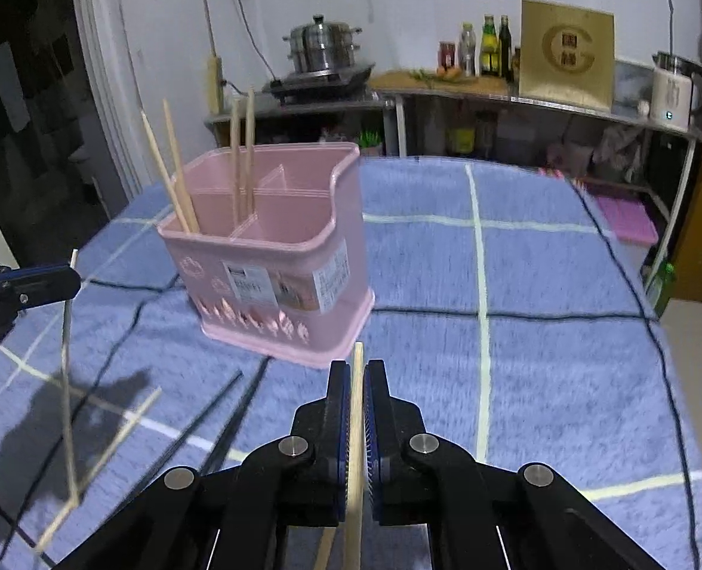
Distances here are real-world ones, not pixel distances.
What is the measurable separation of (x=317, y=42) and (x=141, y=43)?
61.9 centimetres

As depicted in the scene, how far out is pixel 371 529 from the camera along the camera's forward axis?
17.7cm

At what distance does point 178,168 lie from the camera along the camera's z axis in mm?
267

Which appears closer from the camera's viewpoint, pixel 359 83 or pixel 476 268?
pixel 476 268

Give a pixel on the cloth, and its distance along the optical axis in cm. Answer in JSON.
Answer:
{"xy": [138, 474], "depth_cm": 21.1}

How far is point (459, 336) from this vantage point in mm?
281

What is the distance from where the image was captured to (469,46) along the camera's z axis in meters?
1.162

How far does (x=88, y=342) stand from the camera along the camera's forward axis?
32.1 cm

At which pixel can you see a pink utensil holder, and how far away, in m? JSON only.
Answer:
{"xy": [266, 250], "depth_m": 0.219}

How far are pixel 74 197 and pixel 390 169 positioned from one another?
358.2 cm

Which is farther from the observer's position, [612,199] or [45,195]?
[45,195]

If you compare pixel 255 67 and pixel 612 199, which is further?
pixel 255 67

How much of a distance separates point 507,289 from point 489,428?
0.472ft

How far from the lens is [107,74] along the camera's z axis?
865mm

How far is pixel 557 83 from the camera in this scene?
83.1 cm

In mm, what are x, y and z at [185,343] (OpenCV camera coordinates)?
(-151, 54, 310)

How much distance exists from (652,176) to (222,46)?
5.987 feet

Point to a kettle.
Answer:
[675,92]

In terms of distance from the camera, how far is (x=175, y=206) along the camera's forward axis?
10.74 inches

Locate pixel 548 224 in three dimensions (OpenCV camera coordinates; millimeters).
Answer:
(236, -72, 392)
